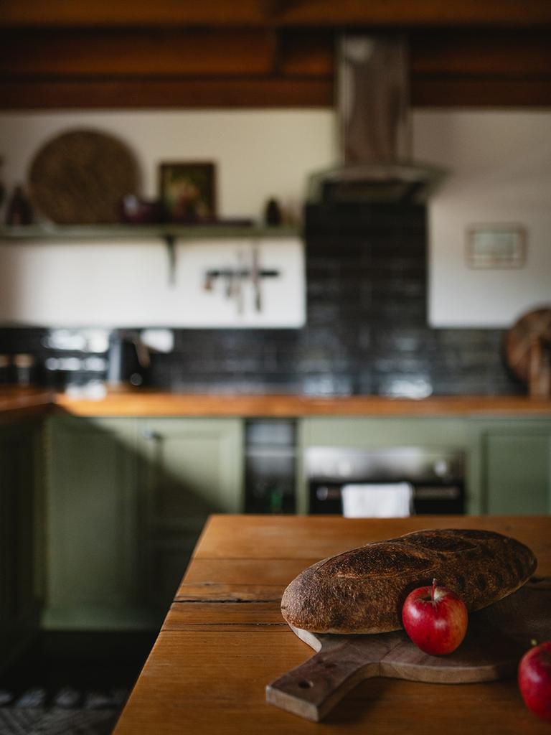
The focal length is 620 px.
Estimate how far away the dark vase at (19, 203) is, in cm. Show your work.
Edge pixels: (19, 185), (19, 226)
Physical size: about 22.2 cm
Size in the image = 226 - 185 = 41 px
Distance = focal length * physical size / size in the image = 620 * 22.2 / 41 = 335.7 cm
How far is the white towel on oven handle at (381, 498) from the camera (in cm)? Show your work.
Edge pixels: (341, 502), (412, 499)
Physical size: about 29.5 cm
Size in the image = sqrt((412 - 341)^2 + (502 - 499)^2) = 71 px
Distance = focal length * physical size / size in the image = 620 * 29.5 / 71 = 257.6 cm
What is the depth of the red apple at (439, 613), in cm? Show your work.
Edge pixels: (434, 580), (434, 655)
Physical size: about 8.1 cm
Size in the image = 655 - 580 = 75 px
Distance = focal length * physical size / size in the image = 620 * 8.1 / 75 = 67.0 cm
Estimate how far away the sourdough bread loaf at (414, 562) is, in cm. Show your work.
Edge pixels: (280, 613), (530, 549)
Physical size: about 31.2 cm
Size in the image = sqrt((530 - 280)^2 + (613 - 549)^2) = 258 px
Distance = focal length * physical size / size in the image = 620 * 31.2 / 258 = 75.0 cm
